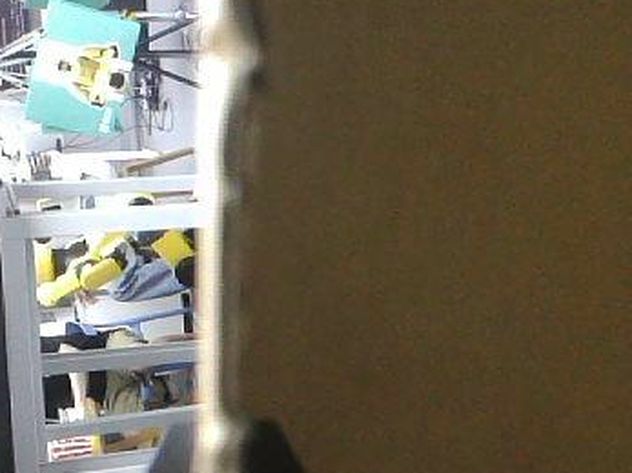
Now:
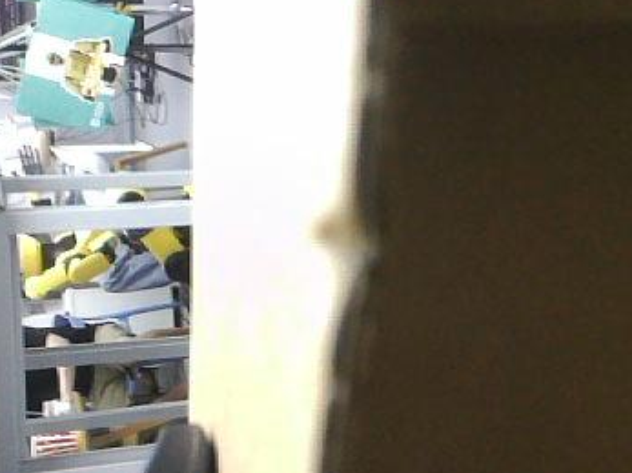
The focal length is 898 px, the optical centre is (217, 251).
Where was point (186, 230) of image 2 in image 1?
[197, 232]
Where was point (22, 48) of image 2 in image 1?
[30, 55]
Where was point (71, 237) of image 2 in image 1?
[83, 243]
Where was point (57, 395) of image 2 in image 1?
[71, 403]
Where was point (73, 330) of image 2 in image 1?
[85, 337]
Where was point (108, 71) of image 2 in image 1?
[115, 77]
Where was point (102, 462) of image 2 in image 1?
[117, 465]
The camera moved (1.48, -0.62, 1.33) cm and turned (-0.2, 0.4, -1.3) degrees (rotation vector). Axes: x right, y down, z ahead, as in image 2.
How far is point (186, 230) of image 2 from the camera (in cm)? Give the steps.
Match in image 1: (197, 232)
Lens distortion: small
Corrected for the turn = (197, 232) rotated by (0.2, -0.4, 1.3) degrees = (191, 228)
Disparity in x = 191 - 186 = 5 px, too small to triangulate
Estimated depth ≈ 358.8 cm
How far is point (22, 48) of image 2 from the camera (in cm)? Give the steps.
Match in image 1: (30, 55)
Lens distortion: small
Corrected for the turn = (30, 55) rotated by (0.2, -0.4, 1.3) degrees = (28, 47)
Disparity in x = 28 - 22 = 6 px, too small to triangulate
Estimated depth ≈ 338.8 cm
